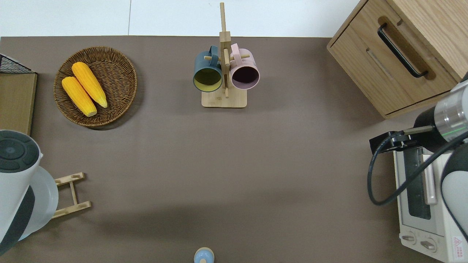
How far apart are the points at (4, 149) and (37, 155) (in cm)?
3.8
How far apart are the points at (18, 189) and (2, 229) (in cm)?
5.2
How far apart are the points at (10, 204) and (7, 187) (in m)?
0.026
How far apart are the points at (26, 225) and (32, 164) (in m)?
0.090
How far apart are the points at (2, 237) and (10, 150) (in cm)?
11.5
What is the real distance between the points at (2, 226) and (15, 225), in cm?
1.6
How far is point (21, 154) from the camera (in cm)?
35.6
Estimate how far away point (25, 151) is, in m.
0.362
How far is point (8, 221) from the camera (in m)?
0.343
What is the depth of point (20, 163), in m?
0.350
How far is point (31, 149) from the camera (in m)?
0.369
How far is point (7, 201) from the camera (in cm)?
34.3
